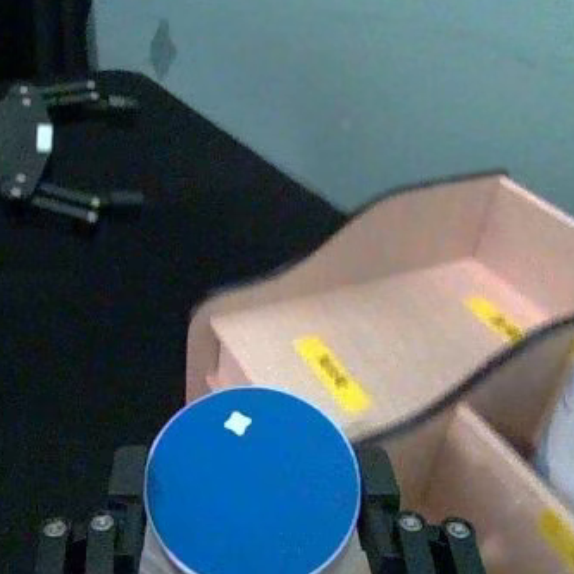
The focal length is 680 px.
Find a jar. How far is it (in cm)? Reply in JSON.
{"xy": [252, 495], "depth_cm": 14.5}
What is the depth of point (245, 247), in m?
0.556
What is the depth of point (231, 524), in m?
0.142
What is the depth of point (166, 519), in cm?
14.3
